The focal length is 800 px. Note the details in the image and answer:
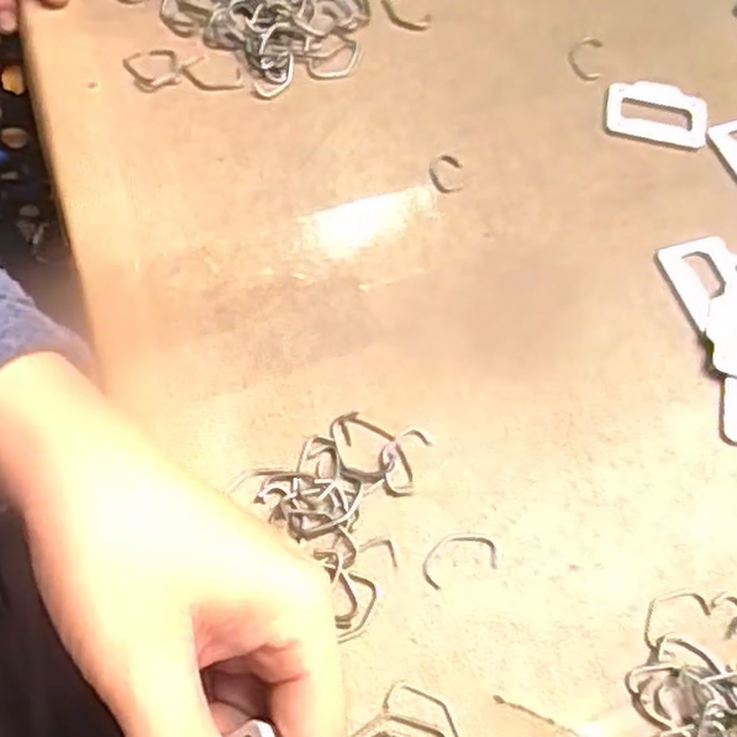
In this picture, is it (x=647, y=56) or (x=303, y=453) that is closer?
(x=303, y=453)

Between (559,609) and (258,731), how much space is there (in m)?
0.148

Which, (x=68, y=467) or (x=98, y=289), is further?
(x=98, y=289)

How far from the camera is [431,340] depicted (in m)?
0.365

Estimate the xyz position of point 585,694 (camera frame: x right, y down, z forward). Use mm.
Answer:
(81, 122, 299)

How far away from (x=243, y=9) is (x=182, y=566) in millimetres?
339

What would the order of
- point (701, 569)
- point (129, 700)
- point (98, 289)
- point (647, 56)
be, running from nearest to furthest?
point (129, 700), point (701, 569), point (98, 289), point (647, 56)

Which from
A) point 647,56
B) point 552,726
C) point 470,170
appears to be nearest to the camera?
point 552,726

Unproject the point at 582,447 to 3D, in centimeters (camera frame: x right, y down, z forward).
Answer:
(9.1, 3.4, 34.5)

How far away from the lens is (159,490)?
0.215m

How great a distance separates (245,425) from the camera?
33.7 centimetres

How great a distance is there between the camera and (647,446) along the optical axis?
13.73 inches

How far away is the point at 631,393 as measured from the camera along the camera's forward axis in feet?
1.177

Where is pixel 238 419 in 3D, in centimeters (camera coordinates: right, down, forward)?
(-5.5, 2.1, 33.8)

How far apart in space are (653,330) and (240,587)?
9.79 inches

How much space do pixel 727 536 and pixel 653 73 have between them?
0.259 meters

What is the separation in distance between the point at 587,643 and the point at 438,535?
69mm

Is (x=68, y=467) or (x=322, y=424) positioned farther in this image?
(x=322, y=424)

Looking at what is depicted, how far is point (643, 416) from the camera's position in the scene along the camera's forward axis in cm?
35.4

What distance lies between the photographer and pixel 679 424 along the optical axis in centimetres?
35.5

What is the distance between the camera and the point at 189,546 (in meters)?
0.207

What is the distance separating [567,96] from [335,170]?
5.42 inches

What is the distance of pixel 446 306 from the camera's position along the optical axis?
14.66 inches
